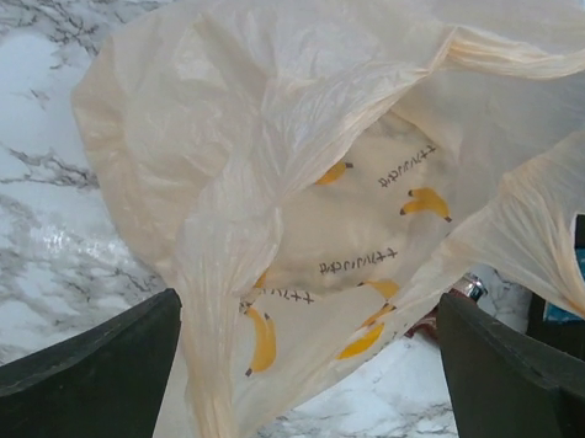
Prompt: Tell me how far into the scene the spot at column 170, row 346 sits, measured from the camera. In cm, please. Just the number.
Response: 14.1

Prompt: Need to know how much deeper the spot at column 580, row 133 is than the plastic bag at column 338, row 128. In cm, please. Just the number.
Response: 6.6

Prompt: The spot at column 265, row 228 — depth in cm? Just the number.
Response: 21.3

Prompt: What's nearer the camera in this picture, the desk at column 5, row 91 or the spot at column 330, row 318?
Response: spot at column 330, row 318

